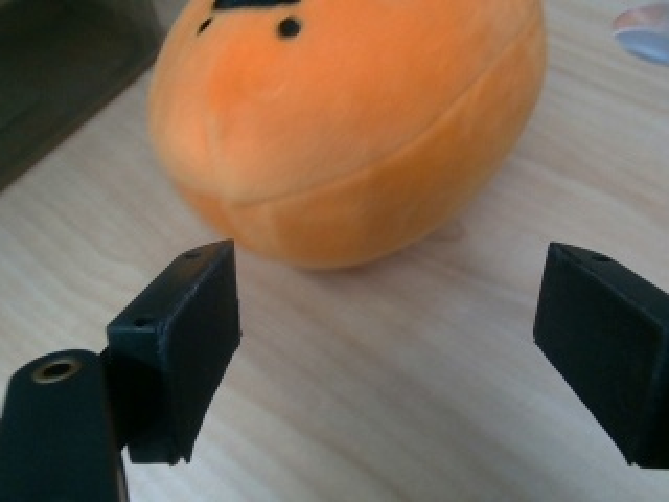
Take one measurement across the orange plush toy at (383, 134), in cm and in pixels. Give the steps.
Actual size: about 11.7 cm
Opposite edges: (151, 134), (519, 134)
Apparent size = 519 - 151 = 368 px
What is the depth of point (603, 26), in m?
0.24
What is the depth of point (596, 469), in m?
0.14
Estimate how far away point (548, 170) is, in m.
0.20
